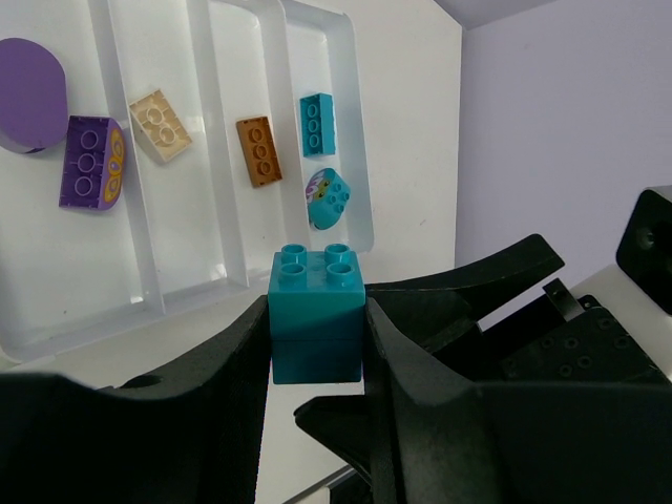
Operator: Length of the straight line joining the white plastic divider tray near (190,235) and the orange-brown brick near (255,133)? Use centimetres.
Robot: About 11.9 cm, straight-line.
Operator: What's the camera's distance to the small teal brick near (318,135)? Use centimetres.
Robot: It's 44.4 cm away.
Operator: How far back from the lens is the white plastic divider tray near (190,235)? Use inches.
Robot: The white plastic divider tray near (190,235) sits about 14.2 in away.
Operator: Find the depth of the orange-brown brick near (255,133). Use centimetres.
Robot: Approximately 39.9 cm.
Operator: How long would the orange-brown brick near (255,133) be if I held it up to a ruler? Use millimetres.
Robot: Around 63 mm, longest side.
